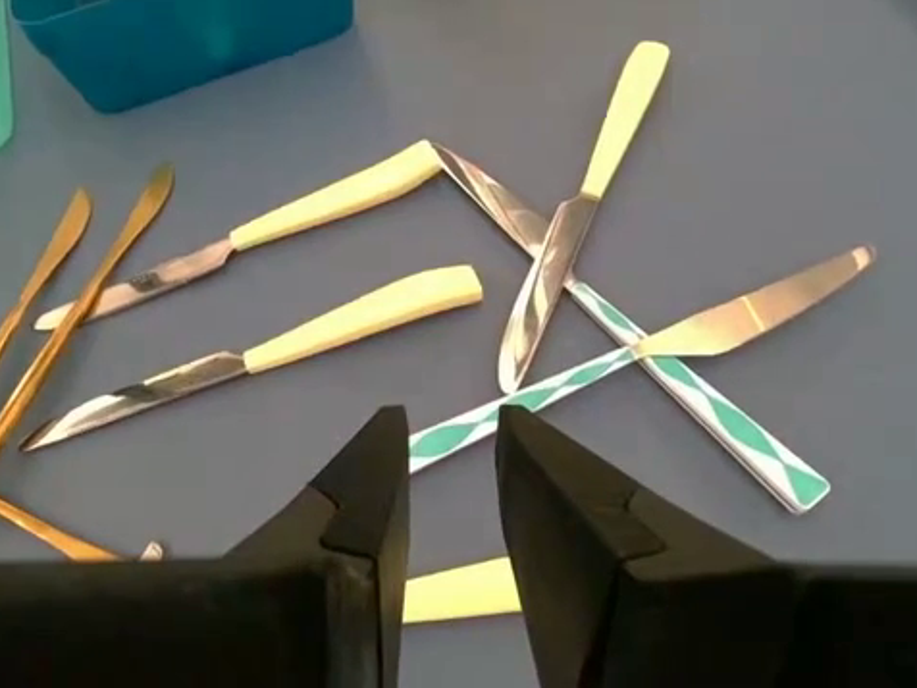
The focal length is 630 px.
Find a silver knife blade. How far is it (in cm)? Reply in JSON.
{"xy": [218, 369], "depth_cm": 28.1}
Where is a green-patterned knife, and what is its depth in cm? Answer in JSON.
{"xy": [744, 318], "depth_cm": 25.7}
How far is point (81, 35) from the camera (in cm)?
32.2
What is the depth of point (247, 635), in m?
0.036
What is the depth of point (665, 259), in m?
0.281
